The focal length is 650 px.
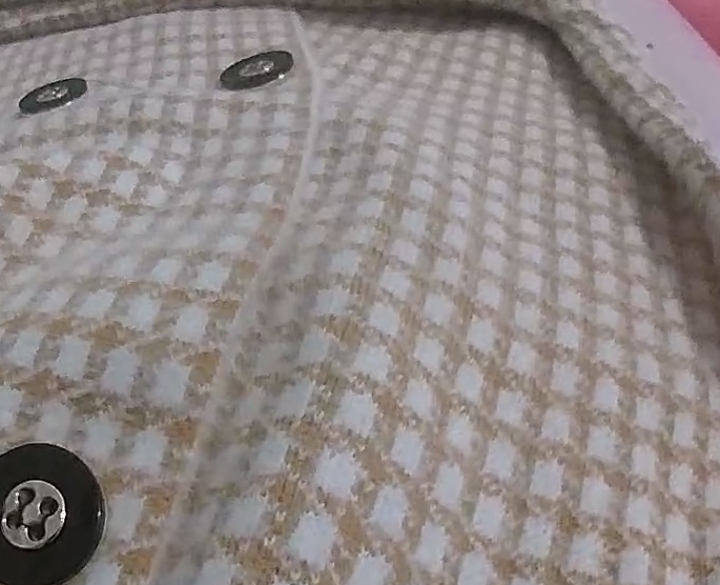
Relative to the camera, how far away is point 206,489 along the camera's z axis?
10.7 cm

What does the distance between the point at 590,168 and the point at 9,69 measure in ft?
0.806

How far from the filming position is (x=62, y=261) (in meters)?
0.143

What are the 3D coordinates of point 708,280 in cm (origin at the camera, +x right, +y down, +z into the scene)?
(10.9, -0.9, 18.1)

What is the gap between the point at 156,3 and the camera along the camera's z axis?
291mm

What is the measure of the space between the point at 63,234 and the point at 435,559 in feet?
0.383

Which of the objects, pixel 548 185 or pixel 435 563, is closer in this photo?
pixel 435 563

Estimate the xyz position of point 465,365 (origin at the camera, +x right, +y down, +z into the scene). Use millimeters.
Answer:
(23, 15, 140)

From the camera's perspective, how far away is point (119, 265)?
14.0 centimetres

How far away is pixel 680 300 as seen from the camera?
6.88 inches

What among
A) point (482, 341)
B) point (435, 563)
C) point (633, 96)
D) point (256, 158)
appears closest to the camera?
point (435, 563)

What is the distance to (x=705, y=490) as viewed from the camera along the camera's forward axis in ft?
0.436

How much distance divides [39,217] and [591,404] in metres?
0.145

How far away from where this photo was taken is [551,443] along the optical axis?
0.137 meters

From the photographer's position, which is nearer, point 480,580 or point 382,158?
point 480,580

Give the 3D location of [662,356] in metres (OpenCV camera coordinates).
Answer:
(0.081, 0.013, 0.160)

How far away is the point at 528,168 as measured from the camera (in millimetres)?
210

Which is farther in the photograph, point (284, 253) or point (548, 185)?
point (548, 185)

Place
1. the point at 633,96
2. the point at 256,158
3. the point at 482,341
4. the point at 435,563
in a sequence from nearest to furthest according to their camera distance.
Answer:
1. the point at 435,563
2. the point at 482,341
3. the point at 256,158
4. the point at 633,96

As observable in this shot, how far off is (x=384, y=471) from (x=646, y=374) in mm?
83

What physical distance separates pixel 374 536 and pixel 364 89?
173mm

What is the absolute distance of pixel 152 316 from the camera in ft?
0.432

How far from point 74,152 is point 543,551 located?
161 mm
